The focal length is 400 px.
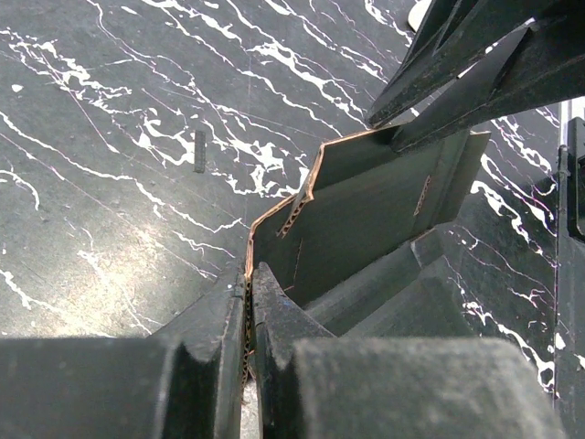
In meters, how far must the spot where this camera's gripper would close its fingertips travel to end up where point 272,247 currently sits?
0.017

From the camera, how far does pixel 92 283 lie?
18.5 centimetres

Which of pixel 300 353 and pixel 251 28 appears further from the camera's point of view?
pixel 251 28

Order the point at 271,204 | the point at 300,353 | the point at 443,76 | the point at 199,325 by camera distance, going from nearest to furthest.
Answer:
the point at 300,353 < the point at 199,325 < the point at 443,76 < the point at 271,204

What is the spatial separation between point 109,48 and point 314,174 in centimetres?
17.9

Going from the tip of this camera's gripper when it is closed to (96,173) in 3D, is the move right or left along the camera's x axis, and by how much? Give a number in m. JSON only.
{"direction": "left", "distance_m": 0.091}

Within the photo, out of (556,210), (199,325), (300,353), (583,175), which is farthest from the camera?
(583,175)

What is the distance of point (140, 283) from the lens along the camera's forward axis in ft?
0.645

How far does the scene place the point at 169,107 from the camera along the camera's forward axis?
249 mm

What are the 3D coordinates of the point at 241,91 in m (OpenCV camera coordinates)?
(-0.037, -0.093, 0.285)

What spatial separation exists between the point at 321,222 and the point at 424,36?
91 mm

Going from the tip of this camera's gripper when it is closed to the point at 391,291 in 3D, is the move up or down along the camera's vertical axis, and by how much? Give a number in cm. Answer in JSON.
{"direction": "down", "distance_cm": 3.0}

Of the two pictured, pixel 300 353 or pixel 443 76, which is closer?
pixel 300 353

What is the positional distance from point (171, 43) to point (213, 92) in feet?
0.154

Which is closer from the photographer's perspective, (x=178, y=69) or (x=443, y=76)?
(x=443, y=76)

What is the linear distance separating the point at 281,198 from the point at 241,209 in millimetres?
32

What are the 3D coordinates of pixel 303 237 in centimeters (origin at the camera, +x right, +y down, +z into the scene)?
(0.5, 0.8, 18.1)

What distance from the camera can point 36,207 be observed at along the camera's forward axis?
18.6 cm

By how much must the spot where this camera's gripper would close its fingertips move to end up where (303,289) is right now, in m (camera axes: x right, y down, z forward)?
(0.022, 0.019, 0.066)

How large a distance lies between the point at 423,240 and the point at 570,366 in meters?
0.162

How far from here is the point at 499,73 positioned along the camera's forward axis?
0.152m

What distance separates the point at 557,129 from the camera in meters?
0.503

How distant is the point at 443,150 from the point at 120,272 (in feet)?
0.608

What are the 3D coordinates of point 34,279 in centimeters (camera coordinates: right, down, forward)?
(-12.1, 2.8, 17.3)

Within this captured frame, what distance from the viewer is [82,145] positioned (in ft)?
0.691

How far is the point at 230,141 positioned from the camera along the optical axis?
0.261 m

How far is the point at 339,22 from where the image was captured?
380 mm
